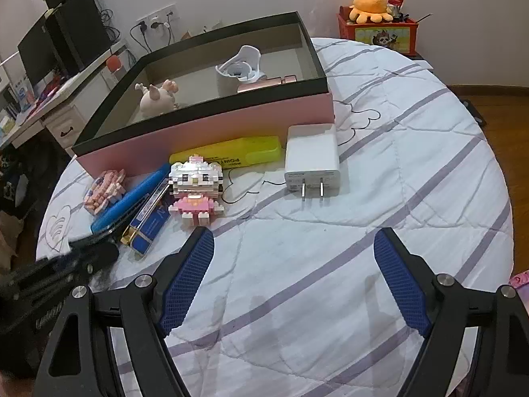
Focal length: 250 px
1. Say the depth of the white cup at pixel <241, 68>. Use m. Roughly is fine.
0.25 m
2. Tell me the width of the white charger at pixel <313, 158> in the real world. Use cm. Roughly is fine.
4 cm
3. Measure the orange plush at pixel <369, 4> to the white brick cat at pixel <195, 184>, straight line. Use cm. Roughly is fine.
102 cm
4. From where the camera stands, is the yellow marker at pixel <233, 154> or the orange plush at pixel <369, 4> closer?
the yellow marker
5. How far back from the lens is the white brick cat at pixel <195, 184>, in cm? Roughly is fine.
17 cm
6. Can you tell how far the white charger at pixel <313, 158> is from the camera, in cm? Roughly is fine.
17 cm
